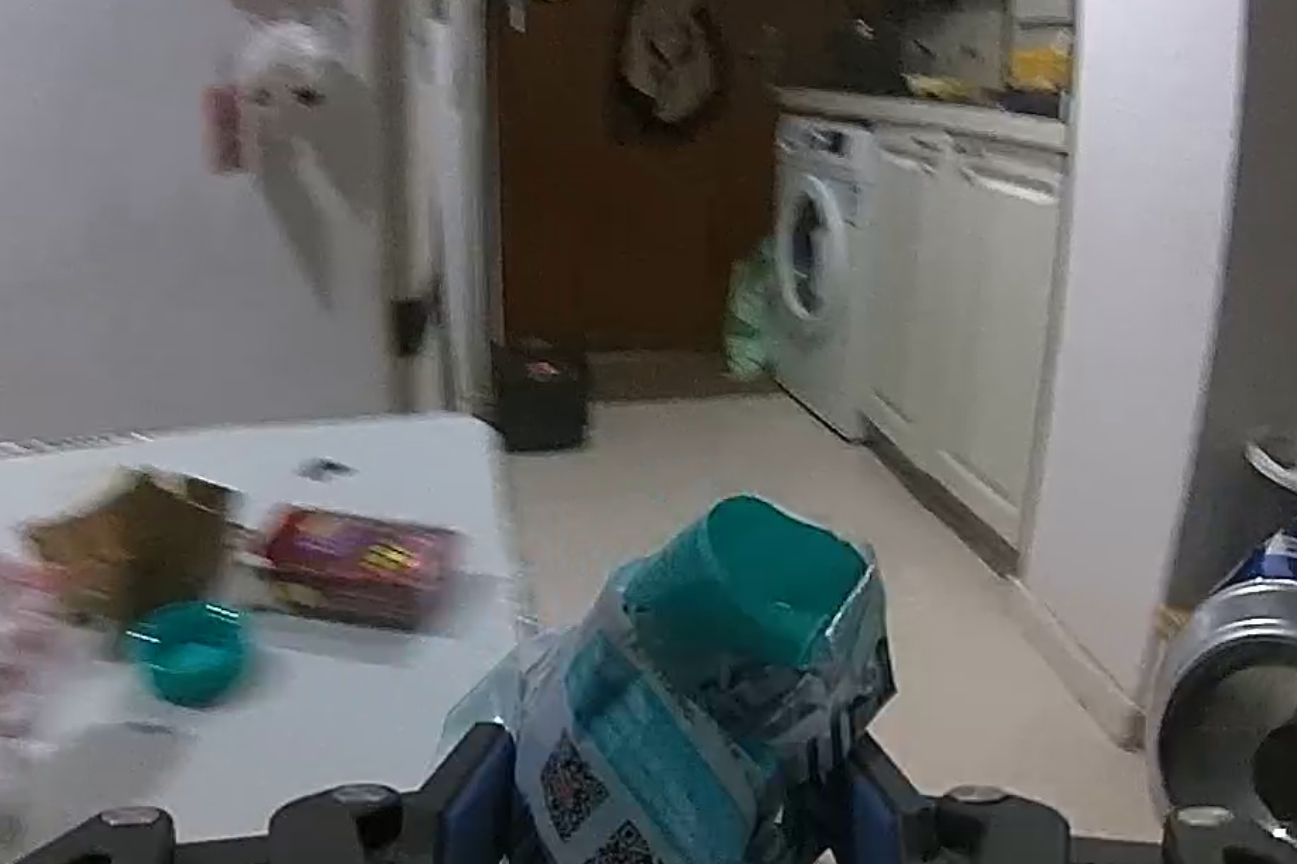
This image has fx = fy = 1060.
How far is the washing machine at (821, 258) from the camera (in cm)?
293.3
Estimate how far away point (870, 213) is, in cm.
247.6
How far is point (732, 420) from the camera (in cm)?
289.7
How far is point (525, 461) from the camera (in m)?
2.613
